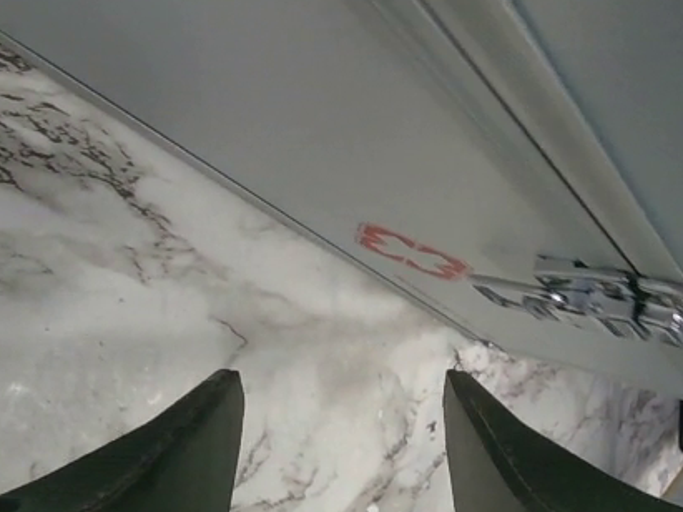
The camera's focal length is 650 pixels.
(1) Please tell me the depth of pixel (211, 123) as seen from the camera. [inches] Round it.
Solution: About 6 inches from the camera.
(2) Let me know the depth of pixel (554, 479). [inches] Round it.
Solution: It's about 3 inches away.
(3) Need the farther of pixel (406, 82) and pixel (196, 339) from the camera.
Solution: Pixel (196, 339), it's more distant.
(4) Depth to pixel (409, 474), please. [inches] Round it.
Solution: That's 11 inches.
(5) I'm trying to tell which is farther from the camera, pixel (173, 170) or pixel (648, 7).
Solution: Pixel (173, 170) is the farther one.
